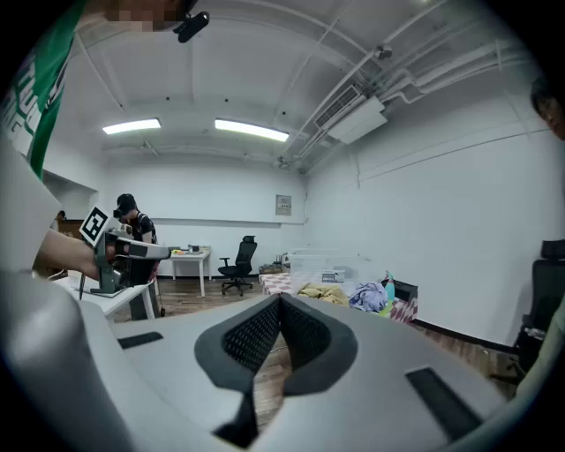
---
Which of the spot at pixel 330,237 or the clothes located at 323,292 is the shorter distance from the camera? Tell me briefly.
The clothes located at 323,292 is closer to the camera.

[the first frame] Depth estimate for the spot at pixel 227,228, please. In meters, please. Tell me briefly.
It's roughly 3.09 m from the lens.

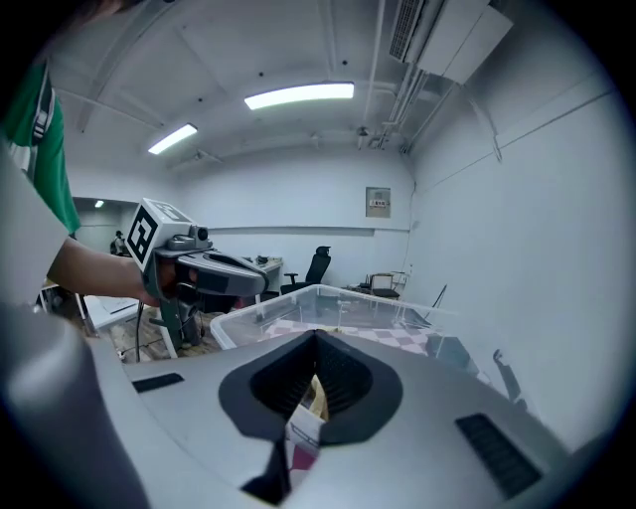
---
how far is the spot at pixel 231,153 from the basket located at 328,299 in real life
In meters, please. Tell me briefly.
Around 3.64 m.

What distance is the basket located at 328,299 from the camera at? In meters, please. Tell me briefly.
It's roughly 0.57 m from the lens.

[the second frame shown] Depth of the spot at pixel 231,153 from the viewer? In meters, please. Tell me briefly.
It's 2.56 m away.

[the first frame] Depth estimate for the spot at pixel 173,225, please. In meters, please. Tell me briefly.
The depth is 2.61 m.

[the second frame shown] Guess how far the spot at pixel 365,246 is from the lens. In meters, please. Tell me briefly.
The camera is 2.68 m from the spot at pixel 365,246.

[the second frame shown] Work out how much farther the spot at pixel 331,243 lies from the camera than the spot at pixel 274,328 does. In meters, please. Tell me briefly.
It's 2.36 m farther away.

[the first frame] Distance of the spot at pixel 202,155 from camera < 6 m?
yes

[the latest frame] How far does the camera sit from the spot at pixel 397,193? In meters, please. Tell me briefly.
About 2.42 m.

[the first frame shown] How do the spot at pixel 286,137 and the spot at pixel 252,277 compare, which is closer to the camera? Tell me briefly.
Looks like the spot at pixel 286,137.

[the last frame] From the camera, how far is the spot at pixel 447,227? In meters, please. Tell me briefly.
Roughly 1.54 m from the viewpoint.

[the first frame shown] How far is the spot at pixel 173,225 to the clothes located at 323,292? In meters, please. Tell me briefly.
3.42 m

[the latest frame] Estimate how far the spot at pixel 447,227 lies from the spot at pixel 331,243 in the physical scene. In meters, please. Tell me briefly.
Looks like 1.87 m.

